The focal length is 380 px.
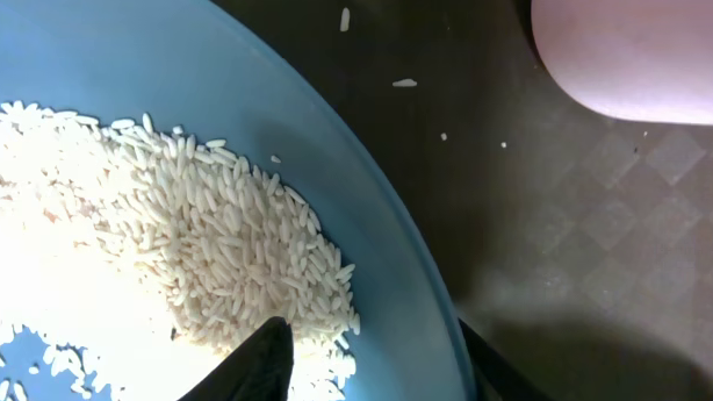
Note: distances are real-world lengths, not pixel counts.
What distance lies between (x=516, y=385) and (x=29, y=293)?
12.6 centimetres

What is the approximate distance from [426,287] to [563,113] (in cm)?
6.5

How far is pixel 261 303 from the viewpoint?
9.5cm

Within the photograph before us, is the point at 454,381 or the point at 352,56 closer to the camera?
the point at 454,381

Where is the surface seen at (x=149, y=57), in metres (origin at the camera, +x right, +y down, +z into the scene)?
(-0.045, -0.031, 0.082)

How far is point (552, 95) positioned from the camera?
3.97 inches

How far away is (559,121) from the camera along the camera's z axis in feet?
0.334

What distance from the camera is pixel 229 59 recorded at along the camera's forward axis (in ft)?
0.252

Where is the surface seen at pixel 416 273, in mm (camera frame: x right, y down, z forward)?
(12, 15, 76)

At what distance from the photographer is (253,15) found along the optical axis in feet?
0.337

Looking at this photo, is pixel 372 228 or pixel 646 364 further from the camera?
pixel 646 364

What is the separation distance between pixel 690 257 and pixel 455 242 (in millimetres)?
66

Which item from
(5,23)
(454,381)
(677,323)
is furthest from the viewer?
(677,323)

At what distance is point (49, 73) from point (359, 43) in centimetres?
7.7

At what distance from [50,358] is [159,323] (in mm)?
41

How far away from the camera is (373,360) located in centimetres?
9.6

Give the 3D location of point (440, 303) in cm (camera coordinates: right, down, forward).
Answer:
(1.6, 2.0, 7.2)

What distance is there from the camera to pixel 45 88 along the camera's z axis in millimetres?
95

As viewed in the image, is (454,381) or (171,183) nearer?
(454,381)

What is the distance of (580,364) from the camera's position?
0.110m

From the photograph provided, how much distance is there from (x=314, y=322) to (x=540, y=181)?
7.2 centimetres

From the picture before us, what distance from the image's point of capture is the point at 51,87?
0.095 meters

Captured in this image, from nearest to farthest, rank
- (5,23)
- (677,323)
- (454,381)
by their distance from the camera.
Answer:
1. (454,381)
2. (5,23)
3. (677,323)
